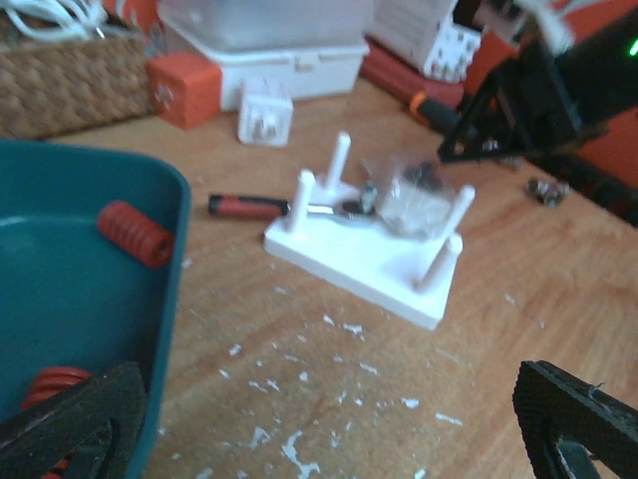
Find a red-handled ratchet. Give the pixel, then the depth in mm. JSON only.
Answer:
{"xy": [249, 207], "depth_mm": 328}

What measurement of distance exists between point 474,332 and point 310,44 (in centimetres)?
40.5

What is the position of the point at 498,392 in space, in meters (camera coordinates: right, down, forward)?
(0.127, 0.109, 0.283)

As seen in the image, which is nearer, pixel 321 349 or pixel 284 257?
pixel 321 349

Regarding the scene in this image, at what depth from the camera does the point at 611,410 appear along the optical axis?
0.214 ft

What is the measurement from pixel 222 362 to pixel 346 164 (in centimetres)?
28.8

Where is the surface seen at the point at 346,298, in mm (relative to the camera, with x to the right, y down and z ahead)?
(17, 44, 316)

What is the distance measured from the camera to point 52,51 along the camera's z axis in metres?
0.324

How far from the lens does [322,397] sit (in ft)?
0.822

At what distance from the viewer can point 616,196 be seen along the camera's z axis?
0.570 metres

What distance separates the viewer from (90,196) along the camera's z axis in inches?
11.54

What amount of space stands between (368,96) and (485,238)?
0.330 meters

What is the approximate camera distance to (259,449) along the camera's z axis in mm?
220

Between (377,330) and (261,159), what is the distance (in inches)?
9.30

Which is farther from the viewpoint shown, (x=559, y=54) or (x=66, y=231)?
(x=66, y=231)

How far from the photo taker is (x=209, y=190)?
1.228 feet

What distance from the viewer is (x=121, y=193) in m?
0.295

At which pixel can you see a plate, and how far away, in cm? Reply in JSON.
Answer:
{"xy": [349, 251], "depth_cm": 33.3}

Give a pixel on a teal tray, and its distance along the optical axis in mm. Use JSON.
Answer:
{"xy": [90, 299], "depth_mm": 259}

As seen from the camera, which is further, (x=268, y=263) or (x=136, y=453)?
(x=268, y=263)
